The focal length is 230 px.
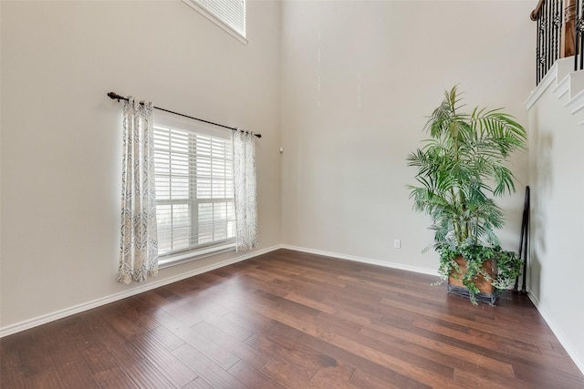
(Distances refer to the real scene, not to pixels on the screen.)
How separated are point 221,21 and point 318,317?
4142 mm

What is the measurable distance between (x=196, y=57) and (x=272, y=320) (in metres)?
3.38

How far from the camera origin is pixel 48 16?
2021 millimetres

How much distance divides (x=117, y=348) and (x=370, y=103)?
158 inches

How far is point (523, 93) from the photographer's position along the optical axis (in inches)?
102

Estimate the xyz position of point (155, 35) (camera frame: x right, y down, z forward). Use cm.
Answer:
(-163, -190, 274)

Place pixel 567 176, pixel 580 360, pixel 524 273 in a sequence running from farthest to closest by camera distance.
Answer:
1. pixel 524 273
2. pixel 567 176
3. pixel 580 360

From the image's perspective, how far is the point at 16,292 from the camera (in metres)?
1.88

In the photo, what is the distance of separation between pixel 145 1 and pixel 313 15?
2719mm

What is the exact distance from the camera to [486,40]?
277 cm

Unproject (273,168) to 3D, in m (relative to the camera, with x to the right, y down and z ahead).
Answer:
(-0.35, -0.50, 4.36)

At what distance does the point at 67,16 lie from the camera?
2111mm

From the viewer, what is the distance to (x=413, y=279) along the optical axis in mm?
2934

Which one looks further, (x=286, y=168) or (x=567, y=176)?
(x=286, y=168)

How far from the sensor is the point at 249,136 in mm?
3754

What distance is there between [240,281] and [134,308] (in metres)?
1.10

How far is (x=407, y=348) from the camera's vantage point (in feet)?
5.42

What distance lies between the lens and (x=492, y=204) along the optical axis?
230 centimetres

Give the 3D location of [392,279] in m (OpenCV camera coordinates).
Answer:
(1.29, 1.08, 2.93)

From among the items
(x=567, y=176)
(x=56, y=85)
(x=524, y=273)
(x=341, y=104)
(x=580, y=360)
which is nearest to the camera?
(x=580, y=360)

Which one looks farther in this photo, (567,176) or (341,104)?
(341,104)

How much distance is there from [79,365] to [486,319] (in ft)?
10.4

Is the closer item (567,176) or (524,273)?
(567,176)
